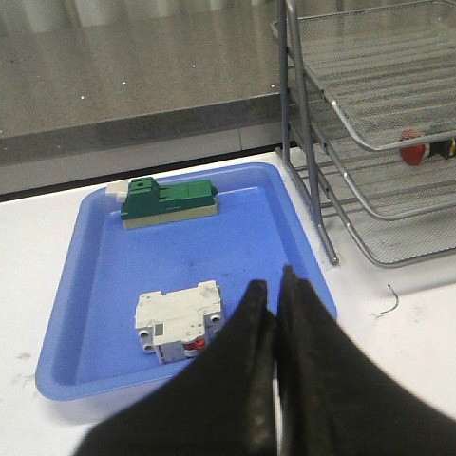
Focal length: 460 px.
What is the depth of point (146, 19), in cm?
117.5
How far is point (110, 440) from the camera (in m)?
0.056
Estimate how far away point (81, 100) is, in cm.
73.8
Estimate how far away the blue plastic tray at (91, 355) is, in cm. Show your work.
Physical span ≈ 26.0 cm
Edges: (54, 303), (306, 240)
Span in the image = √((306 - 54)² + (303 - 240)²) = 260 px
Distance from the camera = focal length · physical span / span in the image = 460 · 26.0 / 260 = 46.0 cm
